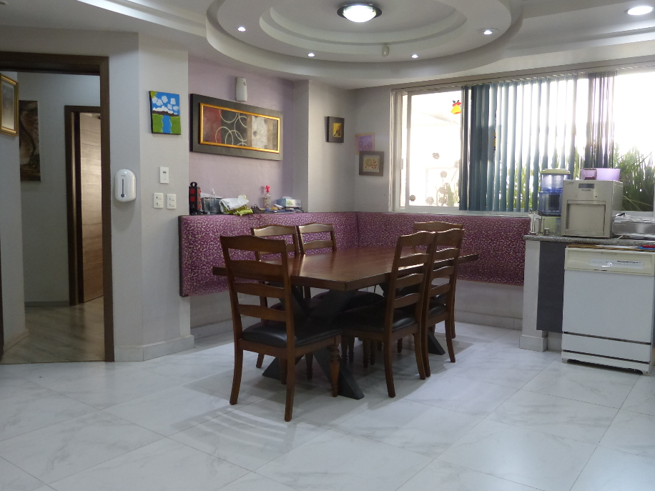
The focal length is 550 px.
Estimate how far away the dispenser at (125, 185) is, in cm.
396.1
